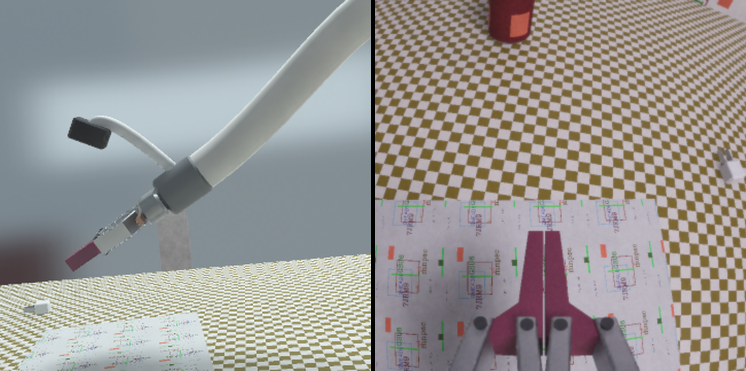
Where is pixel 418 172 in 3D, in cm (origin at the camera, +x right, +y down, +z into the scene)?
(-12.5, -1.1, 24.9)

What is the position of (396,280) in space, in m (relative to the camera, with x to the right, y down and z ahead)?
(-0.127, 0.074, 0.206)

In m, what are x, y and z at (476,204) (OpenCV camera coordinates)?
(-0.069, 0.016, 0.246)

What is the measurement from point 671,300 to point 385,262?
0.238m

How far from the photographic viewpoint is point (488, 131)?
280 millimetres

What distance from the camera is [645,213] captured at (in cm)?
27.1

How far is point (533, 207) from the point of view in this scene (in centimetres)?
25.4

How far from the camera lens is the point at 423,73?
30.0 centimetres

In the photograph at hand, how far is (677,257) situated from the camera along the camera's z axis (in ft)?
0.844

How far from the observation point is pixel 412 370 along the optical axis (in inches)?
7.03

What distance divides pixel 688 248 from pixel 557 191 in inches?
5.23

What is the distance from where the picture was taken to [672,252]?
25.9 cm

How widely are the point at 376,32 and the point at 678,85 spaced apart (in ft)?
1.339

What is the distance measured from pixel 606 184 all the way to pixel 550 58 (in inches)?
6.68

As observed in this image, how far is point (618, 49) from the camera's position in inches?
14.65

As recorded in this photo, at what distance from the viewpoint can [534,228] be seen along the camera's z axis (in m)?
0.246
